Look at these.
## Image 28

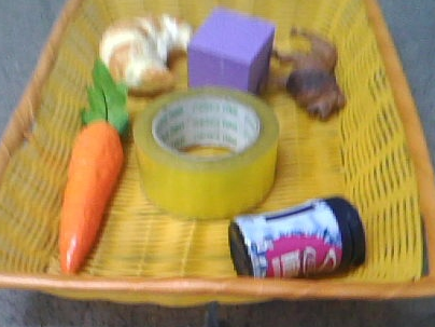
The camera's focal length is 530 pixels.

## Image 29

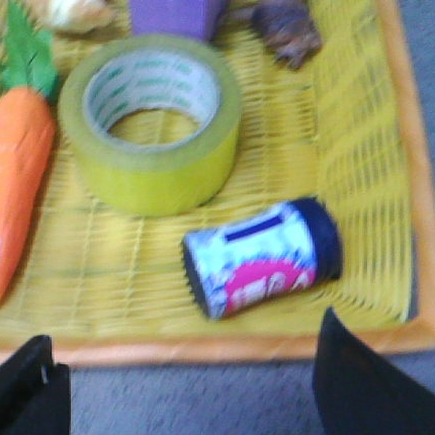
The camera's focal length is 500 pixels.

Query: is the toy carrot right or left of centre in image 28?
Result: left
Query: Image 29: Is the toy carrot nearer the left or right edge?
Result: left
